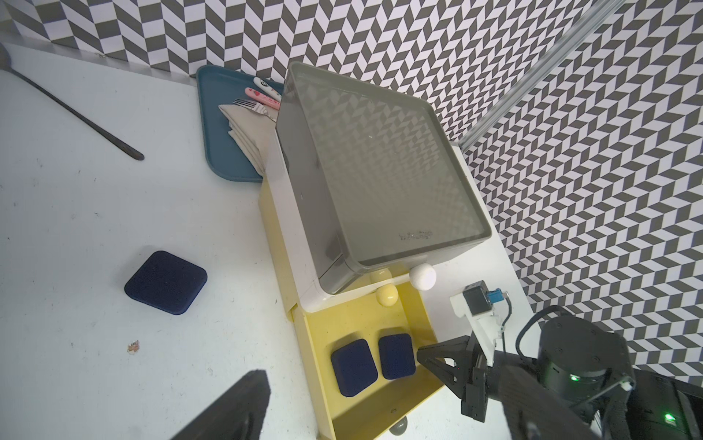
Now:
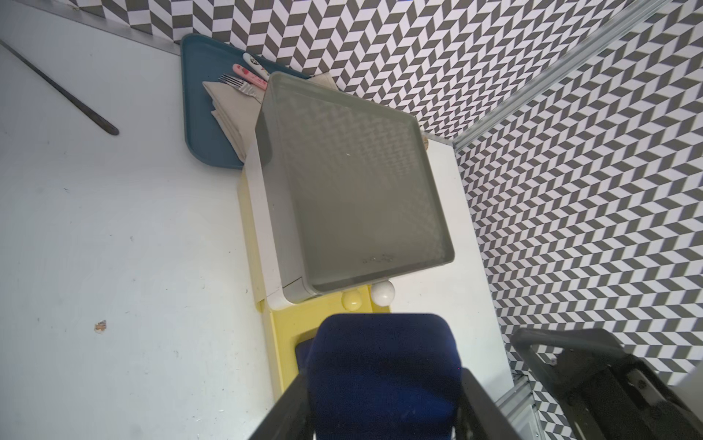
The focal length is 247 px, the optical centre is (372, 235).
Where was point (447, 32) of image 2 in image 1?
[444, 31]
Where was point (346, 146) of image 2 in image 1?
[368, 130]
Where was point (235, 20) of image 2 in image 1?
[245, 47]
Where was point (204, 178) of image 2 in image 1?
[225, 193]
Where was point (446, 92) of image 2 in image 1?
[448, 93]
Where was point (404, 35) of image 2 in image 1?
[403, 40]
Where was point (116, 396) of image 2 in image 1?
[152, 422]
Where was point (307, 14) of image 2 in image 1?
[310, 32]
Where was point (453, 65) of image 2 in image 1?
[452, 64]
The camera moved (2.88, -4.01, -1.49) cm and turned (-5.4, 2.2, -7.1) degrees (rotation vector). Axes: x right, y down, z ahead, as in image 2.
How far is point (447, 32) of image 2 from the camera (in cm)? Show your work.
In image 1: (444, 31)
Lens distortion: small, but non-square pixels can throw off triangulation
Depth by eye ≈ 49.9 cm
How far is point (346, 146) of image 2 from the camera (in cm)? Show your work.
In image 1: (368, 130)
Lens distortion: small
Corrected for the turn = (368, 130) rotated by (5.4, -2.2, 7.1) degrees = (373, 101)
Disparity in y = 101 - 146 = -45 px
Pixels from centre = 101 - 235 = -134 px
Depth = (focal length * move down - pixels from centre * move ahead) / disparity = (247 * (-4.01) - (-134) * (-1.49)) / (-45) = (-990.47 - 199.66) / (-45) = -1190.13 / (-45) = 26.4 cm
